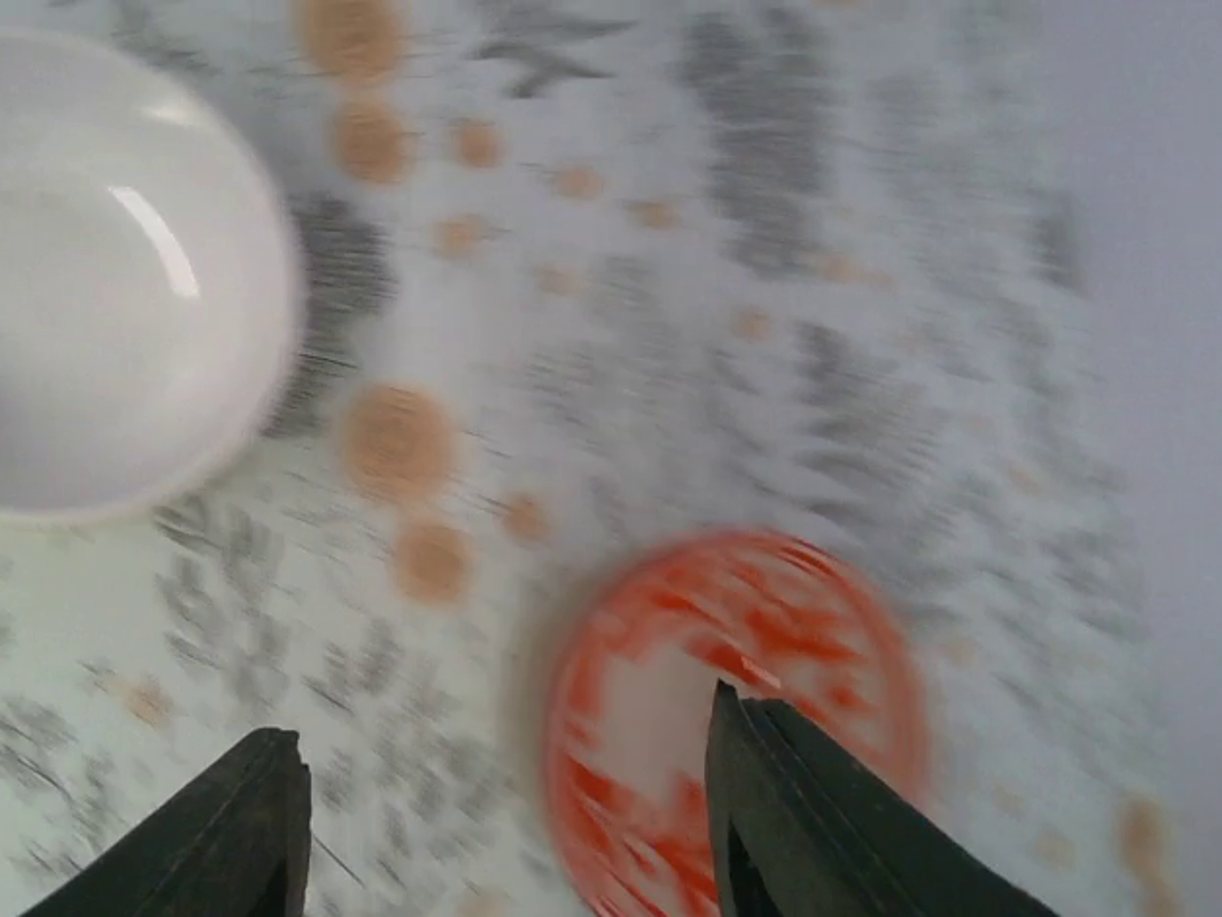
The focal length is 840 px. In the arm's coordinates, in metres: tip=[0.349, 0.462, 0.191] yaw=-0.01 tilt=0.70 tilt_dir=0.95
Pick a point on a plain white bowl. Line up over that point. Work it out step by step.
Plain white bowl: at (22, 257)
Where the gripper would land: (258, 647)
Offset right in the image ≈ -0.069 m
Offset up in the image ≈ 0.108 m
Image right, in the arm's axes = (cos(yaw), sin(yaw)) = (cos(-0.01), sin(-0.01)) = (1.000, -0.010)
Image up, in the arm's axes = (-sin(yaw), cos(yaw)) = (0.010, 1.000)
Move = offset right · image right + offset up · image up = -0.069 · (1.000, -0.010) + 0.108 · (0.010, 1.000) = (-0.068, 0.109) m
New position = tip + move = (0.349, 0.462) + (-0.068, 0.109) = (0.281, 0.571) m
Length of the move = √((-0.068)² + 0.109²) = 0.128 m
Lined up before the move (within 0.02 m)? 0.128 ≥ 0.02, so no
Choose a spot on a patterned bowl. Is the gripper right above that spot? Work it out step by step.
Patterned bowl: at (744, 612)
Where the gripper would land: (258, 647)
Offset right in the image ≈ 0.136 m
Offset up in the image ≈ 0.010 m
Image right, in the arm's axes = (cos(yaw), sin(yaw)) = (cos(-0.01), sin(-0.01)) = (1.000, -0.010)
Image up, in the arm's axes = (-sin(yaw), cos(yaw)) = (0.010, 1.000)
Move = offset right · image right + offset up · image up = 0.136 · (1.000, -0.010) + 0.010 · (0.010, 1.000) = (0.136, 0.009) m
New position = tip + move = (0.349, 0.462) + (0.136, 0.009) = (0.485, 0.471) m
Length of the move = √(0.136² + 0.009²) = 0.136 m
Lined up (within 0.02 m)? 0.136 ≥ 0.02, so no
